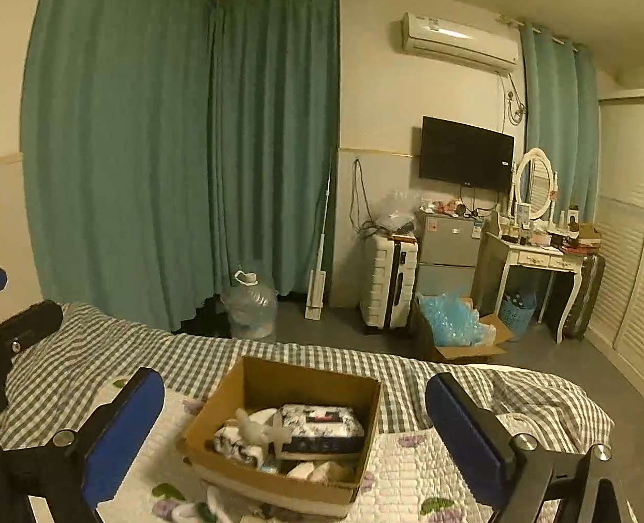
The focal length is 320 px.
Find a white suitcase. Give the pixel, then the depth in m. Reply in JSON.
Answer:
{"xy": [392, 282], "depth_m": 1.913}

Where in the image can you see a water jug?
(252,308)

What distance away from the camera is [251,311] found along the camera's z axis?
1.710 metres

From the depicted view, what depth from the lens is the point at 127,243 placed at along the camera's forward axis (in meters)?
1.276

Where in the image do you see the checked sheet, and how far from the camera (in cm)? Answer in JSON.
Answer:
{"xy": [172, 352], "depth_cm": 61.3}

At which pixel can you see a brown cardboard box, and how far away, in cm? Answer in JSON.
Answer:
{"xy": [351, 494], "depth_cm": 28.0}

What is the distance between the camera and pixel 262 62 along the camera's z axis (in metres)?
1.962

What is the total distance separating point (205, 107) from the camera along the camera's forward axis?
1.955 m

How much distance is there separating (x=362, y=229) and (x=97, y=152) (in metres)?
1.732

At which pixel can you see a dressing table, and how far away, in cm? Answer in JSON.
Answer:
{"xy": [540, 264], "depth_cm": 178.1}

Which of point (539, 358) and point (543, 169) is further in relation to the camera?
point (543, 169)

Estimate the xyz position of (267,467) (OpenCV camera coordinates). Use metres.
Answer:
(-0.070, 0.283, 0.368)

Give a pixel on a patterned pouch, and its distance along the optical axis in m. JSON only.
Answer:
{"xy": [322, 430], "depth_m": 0.383}

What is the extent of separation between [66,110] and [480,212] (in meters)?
2.480

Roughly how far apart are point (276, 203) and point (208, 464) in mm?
2084

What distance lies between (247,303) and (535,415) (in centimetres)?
151.9

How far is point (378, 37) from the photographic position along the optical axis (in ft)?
6.093

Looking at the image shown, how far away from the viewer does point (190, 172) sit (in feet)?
6.120

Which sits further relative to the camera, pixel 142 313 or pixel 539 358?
pixel 539 358

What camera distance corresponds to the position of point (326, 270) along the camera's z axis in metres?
2.359

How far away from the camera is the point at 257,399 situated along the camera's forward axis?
496 mm

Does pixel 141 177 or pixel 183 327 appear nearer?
pixel 141 177

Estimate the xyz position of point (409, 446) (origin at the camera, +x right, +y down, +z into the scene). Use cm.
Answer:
(14.5, 28.9, 43.2)
